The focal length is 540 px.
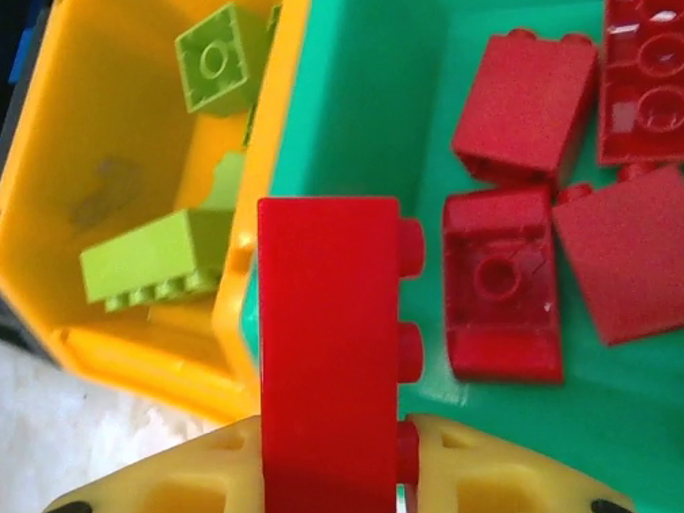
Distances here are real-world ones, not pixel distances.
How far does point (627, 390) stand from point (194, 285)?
0.133 metres

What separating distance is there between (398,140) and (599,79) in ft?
0.204

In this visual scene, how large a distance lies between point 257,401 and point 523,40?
0.430 feet

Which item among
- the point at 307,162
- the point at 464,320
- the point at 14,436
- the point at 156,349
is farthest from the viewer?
the point at 14,436

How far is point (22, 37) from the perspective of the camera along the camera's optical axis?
284 mm

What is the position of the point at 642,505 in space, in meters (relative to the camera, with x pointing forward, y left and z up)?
(0.120, -0.066, -0.055)

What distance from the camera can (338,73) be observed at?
13.7cm

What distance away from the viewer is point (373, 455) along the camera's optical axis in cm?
6.9

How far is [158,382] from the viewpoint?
0.637 feet

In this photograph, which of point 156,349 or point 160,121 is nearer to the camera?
point 156,349

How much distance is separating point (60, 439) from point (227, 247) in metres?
0.175

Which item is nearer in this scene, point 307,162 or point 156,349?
point 307,162

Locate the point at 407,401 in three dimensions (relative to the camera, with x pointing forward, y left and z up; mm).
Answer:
(181, -22, -48)

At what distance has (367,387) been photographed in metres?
0.068

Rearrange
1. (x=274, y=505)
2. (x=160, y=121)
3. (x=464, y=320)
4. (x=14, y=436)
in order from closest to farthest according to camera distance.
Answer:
(x=274, y=505)
(x=464, y=320)
(x=160, y=121)
(x=14, y=436)

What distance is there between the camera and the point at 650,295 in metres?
0.133

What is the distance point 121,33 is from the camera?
216mm

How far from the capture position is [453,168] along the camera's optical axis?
0.627 ft

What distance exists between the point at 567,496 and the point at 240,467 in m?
0.041

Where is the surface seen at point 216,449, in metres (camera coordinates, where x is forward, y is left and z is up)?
(0.077, 0.018, -0.028)

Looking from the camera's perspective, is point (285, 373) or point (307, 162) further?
point (307, 162)

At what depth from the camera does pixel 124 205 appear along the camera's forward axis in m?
0.228

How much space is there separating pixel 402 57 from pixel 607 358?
11.2cm
